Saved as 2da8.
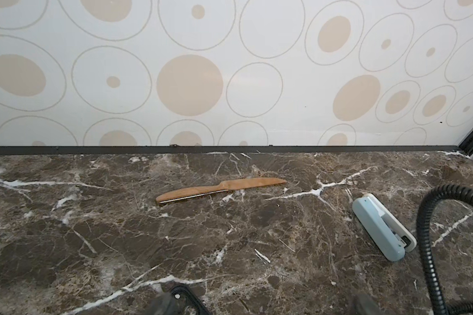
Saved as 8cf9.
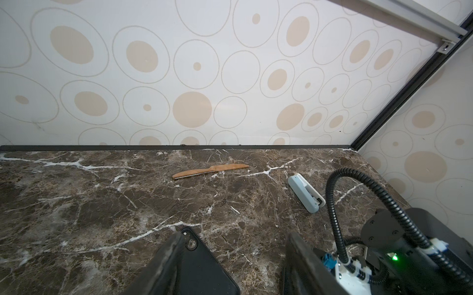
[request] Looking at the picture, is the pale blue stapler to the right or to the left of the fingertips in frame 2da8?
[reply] Right
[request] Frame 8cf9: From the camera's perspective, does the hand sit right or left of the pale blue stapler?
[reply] Left
